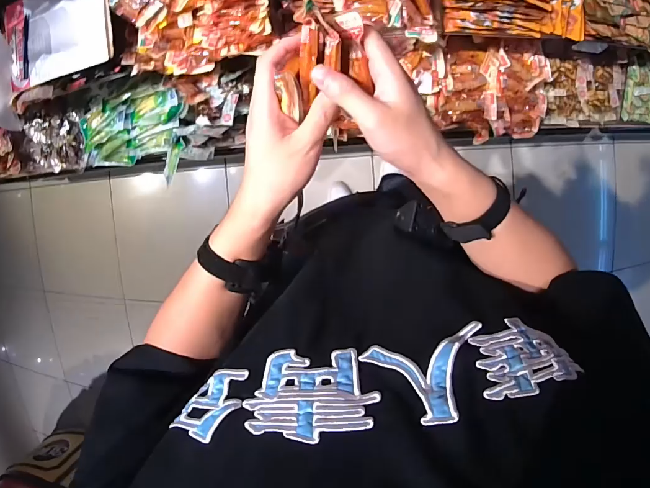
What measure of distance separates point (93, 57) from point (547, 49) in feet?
3.227

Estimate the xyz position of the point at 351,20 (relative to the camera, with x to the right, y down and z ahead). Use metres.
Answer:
(0.027, -0.179, 0.272)

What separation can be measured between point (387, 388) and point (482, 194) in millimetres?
180

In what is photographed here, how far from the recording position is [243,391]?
0.246 m

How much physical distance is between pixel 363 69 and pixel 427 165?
9.5 centimetres

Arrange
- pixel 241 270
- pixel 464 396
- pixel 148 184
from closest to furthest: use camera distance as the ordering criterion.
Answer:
1. pixel 464 396
2. pixel 241 270
3. pixel 148 184

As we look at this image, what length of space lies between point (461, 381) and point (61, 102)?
45.34 inches

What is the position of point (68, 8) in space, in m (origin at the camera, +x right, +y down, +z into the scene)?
(-0.473, -0.434, 0.496)

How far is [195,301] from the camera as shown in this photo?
0.339 m

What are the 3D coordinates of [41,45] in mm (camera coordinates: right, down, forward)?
(-550, -379, 520)

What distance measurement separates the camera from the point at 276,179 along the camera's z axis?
11.82 inches

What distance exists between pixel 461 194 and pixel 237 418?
0.240 m

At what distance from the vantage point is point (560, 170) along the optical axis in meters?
1.451

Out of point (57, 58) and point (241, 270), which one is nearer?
point (241, 270)

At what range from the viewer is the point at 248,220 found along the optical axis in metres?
0.316

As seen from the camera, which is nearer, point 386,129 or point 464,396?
point 464,396

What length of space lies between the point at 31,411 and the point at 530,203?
3.273 metres

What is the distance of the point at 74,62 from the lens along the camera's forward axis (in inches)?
21.11

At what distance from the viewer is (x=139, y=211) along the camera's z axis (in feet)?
5.723

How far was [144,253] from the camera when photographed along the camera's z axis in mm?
1809

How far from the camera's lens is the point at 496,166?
4.674 feet

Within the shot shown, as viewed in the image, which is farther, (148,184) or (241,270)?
(148,184)

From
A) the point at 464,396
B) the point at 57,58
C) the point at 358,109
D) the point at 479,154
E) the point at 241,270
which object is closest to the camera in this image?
the point at 464,396
